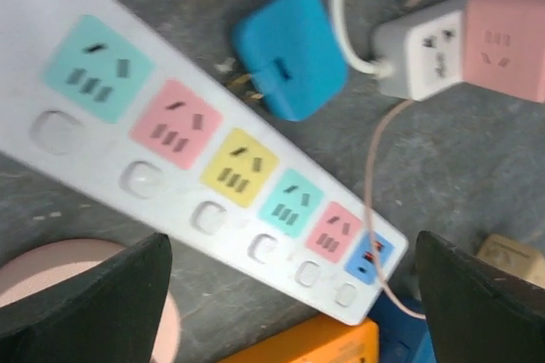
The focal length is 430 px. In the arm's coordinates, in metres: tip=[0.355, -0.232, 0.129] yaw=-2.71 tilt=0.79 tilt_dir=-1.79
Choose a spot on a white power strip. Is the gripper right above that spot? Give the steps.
White power strip: pixel (15, 55)
Where the gripper would land: (202, 182)
Gap right in the picture: about -0.072 m
Gap up in the picture: about 0.063 m
Picture right, in the arm's axes = (cos(yaw), sin(yaw)) = (cos(-2.71), sin(-2.71)) = (-0.908, -0.418)
Picture up, in the arm's axes = (-sin(yaw), cos(yaw)) = (0.418, -0.908)
Move = gap right * picture right + gap up * picture up = -0.072 * (-0.908, -0.418) + 0.063 * (0.418, -0.908) = (0.092, -0.027) m
New position = tip + move = (0.355, -0.232) + (0.092, -0.027) = (0.447, -0.259) m
Length of the move = sqrt(0.092^2 + (-0.027)^2) = 0.096 m
Lined up (within 0.02 m)? 0.096 >= 0.02, so no
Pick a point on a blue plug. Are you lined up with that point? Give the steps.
Blue plug: pixel (282, 38)
Where the gripper would land: (202, 182)
Gap right in the picture: about 0.055 m
Gap up in the picture: about 0.072 m
Picture right, in the arm's axes = (cos(yaw), sin(yaw)) = (cos(-2.71), sin(-2.71)) = (-0.908, -0.418)
Picture up, in the arm's axes = (-sin(yaw), cos(yaw)) = (0.418, -0.908)
Move = gap right * picture right + gap up * picture up = 0.055 * (-0.908, -0.418) + 0.072 * (0.418, -0.908) = (-0.020, -0.088) m
New position = tip + move = (0.355, -0.232) + (-0.020, -0.088) = (0.335, -0.320) m
Length of the move = sqrt((-0.020)^2 + (-0.088)^2) = 0.090 m
Lined up (within 0.02 m)? 0.090 >= 0.02, so no
